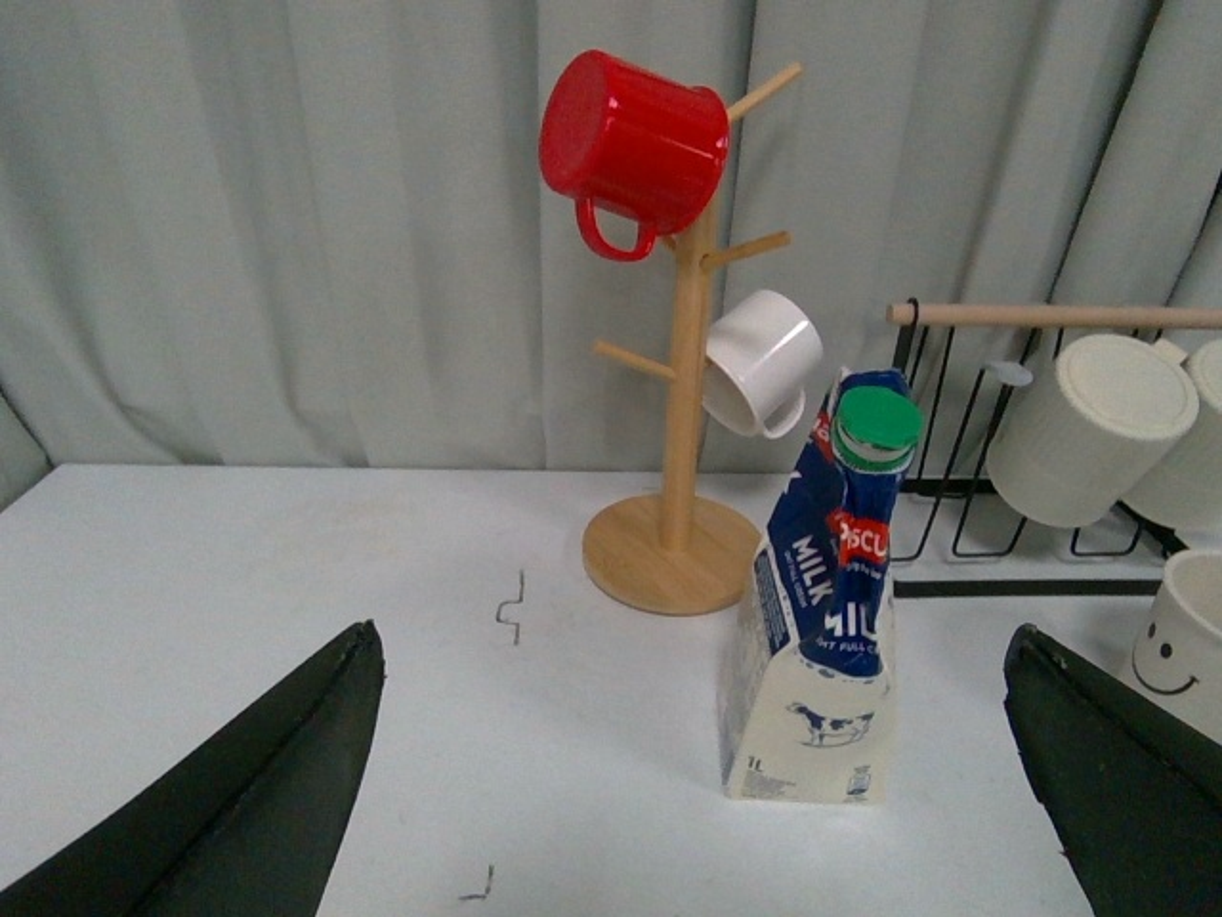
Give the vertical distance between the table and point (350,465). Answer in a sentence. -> It's 0mm up.
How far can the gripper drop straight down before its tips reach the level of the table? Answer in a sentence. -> I'd estimate 260mm.
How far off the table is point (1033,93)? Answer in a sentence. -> It's 288mm up.
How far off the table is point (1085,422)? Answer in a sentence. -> It's 142mm up.
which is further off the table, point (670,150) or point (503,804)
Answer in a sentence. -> Point (670,150) is higher.
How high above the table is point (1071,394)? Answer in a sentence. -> Its height is 153mm.
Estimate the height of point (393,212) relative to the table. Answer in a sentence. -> Its height is 213mm.
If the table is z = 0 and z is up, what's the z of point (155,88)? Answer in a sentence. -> Its height is 283mm.
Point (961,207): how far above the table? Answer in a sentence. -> It's 217mm up.
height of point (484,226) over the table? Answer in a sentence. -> It's 203mm up.
